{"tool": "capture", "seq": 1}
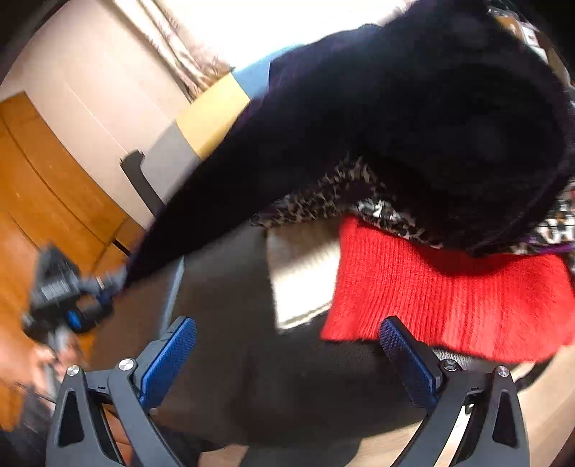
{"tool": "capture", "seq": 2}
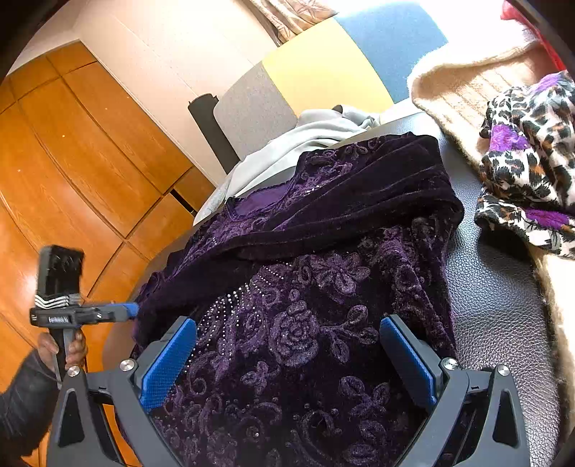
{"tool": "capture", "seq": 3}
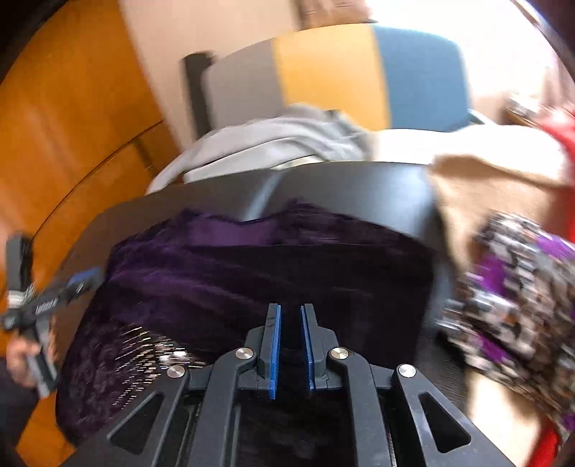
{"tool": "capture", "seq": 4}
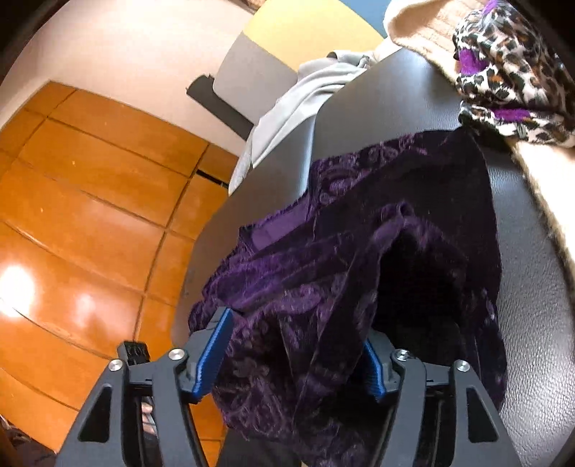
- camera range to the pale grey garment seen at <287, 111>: 660 mm.
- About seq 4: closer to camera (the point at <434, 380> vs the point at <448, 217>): The point at <434, 380>.
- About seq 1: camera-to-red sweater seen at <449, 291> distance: 119 mm.
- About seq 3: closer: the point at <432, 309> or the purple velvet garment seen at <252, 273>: The point at <432, 309>.
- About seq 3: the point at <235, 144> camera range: 671 mm.
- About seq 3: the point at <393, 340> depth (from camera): 150 mm.
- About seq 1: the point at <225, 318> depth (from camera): 245 mm.
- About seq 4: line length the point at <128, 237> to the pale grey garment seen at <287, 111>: 1004 mm.
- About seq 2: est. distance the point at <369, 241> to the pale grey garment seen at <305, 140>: 585 mm.
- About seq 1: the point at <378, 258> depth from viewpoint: 168 mm.
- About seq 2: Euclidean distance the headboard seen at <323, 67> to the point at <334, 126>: 287 mm.
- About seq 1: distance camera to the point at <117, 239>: 1255 mm.
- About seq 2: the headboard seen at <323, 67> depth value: 599 mm.
